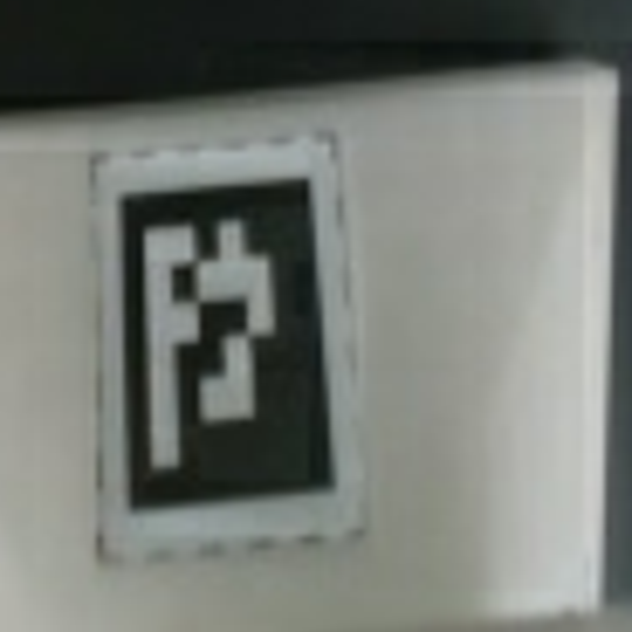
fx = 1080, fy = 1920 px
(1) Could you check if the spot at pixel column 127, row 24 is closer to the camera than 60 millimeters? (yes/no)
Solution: No
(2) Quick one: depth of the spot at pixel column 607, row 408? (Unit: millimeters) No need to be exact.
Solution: 143 millimeters
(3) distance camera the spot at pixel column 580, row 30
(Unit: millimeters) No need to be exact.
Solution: 137 millimeters
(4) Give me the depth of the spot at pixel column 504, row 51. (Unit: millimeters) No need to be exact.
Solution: 136 millimeters
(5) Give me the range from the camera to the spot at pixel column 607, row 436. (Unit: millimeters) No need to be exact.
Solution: 143 millimeters
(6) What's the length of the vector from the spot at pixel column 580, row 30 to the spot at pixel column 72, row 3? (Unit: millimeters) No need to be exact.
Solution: 61 millimeters
